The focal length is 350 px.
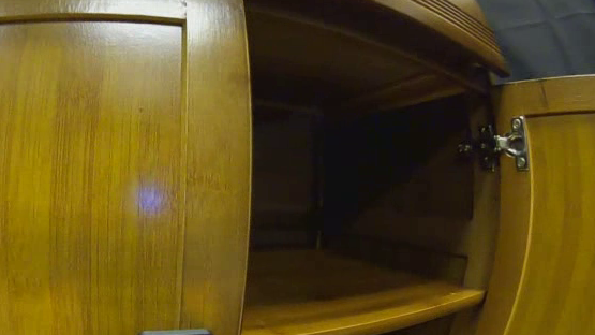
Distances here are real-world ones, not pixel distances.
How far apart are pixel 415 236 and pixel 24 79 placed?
40.1cm

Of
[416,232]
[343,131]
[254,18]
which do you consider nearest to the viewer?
[254,18]

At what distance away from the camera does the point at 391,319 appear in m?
0.225

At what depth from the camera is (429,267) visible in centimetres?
35.8

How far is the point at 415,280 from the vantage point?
0.332m

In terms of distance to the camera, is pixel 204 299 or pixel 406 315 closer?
pixel 204 299

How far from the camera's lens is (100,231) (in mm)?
127

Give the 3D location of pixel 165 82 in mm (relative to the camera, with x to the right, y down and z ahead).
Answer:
(-57, -46, 145)

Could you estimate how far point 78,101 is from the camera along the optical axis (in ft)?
0.410

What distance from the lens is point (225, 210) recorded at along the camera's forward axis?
161mm

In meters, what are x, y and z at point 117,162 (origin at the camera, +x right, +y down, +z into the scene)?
(-0.077, -0.004, 0.134)

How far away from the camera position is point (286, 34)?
0.750ft

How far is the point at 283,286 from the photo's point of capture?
30.1 cm

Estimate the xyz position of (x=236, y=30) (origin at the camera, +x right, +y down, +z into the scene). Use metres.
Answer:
(-0.025, -0.081, 0.165)

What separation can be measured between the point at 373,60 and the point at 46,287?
0.289m

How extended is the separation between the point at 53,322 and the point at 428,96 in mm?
389

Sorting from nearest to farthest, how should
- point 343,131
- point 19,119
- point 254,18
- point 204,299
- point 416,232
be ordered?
point 19,119 → point 204,299 → point 254,18 → point 416,232 → point 343,131

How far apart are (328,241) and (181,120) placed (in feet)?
1.372

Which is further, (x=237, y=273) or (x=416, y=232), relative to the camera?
(x=416, y=232)

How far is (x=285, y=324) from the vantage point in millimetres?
201

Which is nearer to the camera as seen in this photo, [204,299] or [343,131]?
[204,299]

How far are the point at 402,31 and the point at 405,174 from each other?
0.220 metres
